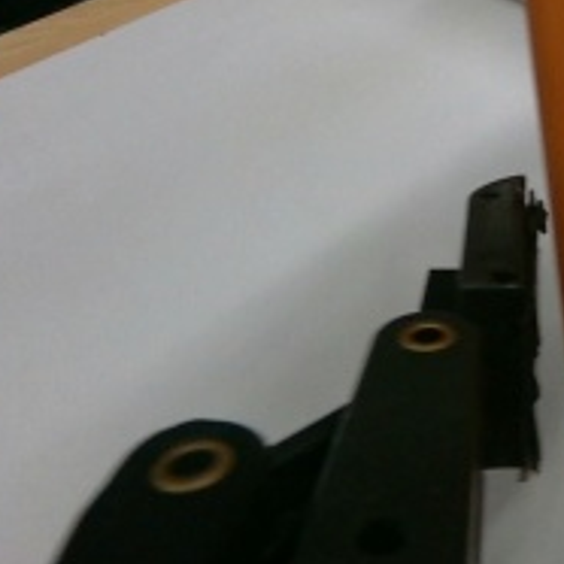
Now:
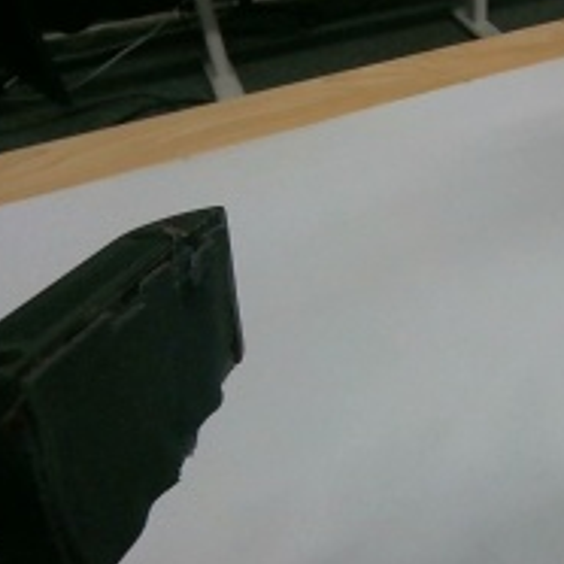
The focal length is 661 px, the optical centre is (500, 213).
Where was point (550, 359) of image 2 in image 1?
[159, 389]
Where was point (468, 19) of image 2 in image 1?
out of view
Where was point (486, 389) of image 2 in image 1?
[59, 462]
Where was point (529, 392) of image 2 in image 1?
[121, 448]
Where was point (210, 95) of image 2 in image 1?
out of view
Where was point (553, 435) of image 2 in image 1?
hidden
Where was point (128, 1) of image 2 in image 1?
out of view
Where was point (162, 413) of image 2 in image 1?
on the gripper
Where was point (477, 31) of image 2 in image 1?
out of view
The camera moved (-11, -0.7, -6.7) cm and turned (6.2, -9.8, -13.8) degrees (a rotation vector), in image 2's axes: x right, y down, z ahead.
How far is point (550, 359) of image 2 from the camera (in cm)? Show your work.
In image 1: (159, 389)
Lens distortion: small
Without the rotation = (159, 389) rotated by (-6.2, 9.8, 13.8) degrees = (246, 381)
Disparity in x = 246 - 550 = -304 px
Pixels from centre = 246 - 500 = -254 px
Depth = (focal length × move right - pixels from centre × move ahead) / disparity = (661 × (-11) - (-254) × (-6.7)) / (-304) = (-7271 - 1701.8) / (-304) = -8972.8 / (-304) = 29.5 cm
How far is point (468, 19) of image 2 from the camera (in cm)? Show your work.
In image 1: out of view, so can't triangulate
Estimated depth ≈ 198.9 cm
